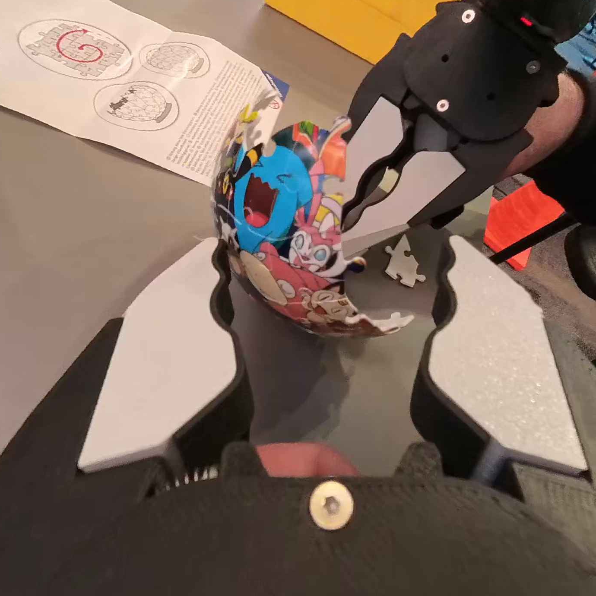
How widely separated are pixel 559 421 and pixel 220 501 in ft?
0.194

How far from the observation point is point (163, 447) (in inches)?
2.58

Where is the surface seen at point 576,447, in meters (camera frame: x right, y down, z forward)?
(0.048, 0.025, 0.058)

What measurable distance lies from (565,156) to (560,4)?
151mm

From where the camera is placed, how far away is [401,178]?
17.9 centimetres

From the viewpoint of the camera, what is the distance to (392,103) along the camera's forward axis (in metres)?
0.174

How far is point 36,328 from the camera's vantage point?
16.9cm

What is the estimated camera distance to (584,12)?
11.5cm

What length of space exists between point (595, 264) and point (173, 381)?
279 millimetres

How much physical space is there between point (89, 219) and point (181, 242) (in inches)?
1.84

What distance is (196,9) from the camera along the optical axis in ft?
1.008

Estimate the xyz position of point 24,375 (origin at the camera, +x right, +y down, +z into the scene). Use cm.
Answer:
(-11.1, 3.0, 16.1)

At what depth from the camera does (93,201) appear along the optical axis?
201mm

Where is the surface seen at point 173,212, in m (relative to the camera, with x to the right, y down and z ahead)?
(-0.073, -0.053, 0.213)

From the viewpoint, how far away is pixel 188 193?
22.2 centimetres

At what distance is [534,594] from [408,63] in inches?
7.88

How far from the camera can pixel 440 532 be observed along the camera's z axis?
4.8 cm
